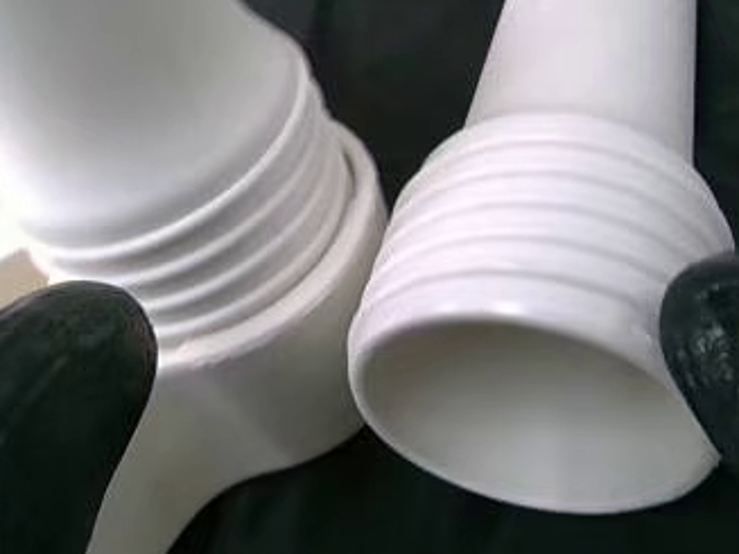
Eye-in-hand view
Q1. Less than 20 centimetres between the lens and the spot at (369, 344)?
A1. Yes.

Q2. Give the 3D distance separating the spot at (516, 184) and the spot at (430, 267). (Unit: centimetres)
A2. The distance of the spot at (516, 184) from the spot at (430, 267) is about 1.5 centimetres.

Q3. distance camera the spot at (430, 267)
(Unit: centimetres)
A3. The spot at (430, 267) has a depth from the camera of 11.1 centimetres.

